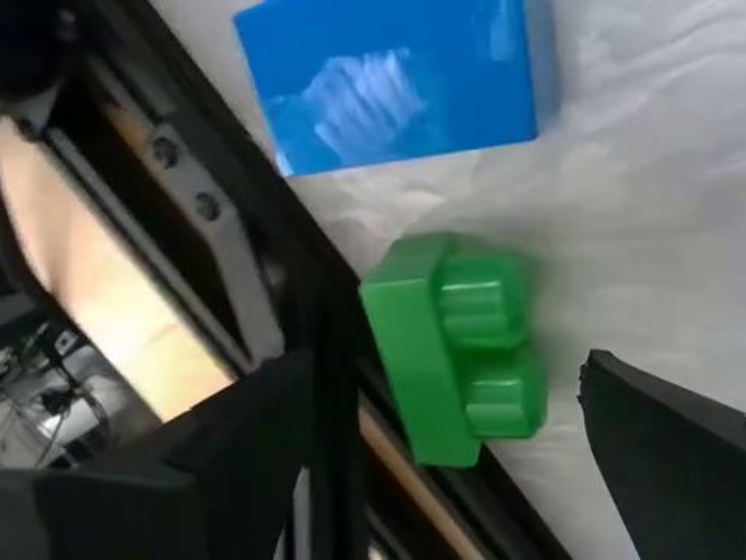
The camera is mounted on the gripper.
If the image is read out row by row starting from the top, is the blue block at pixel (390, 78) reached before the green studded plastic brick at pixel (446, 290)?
yes
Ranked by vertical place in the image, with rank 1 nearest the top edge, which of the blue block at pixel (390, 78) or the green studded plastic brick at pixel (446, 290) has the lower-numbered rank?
the blue block
